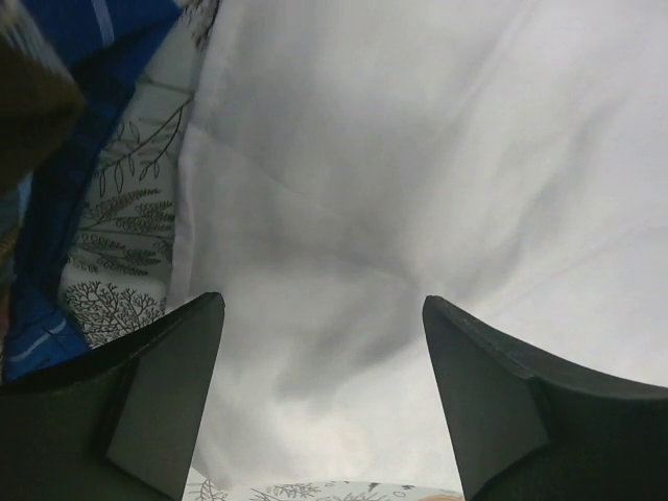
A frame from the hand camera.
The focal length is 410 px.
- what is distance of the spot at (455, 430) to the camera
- From the lens, the spot at (455, 430) is about 115 mm away.
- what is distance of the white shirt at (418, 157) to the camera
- From the lens, the white shirt at (418, 157) is about 137 mm away.
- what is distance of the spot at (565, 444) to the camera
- From the lens, the spot at (565, 444) is about 62 mm away.
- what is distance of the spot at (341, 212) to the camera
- From the lens, the spot at (341, 212) is about 146 mm away.
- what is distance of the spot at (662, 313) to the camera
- From the lens, the spot at (662, 313) is about 182 mm away.
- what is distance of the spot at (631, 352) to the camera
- From the lens, the spot at (631, 352) is about 194 mm away.
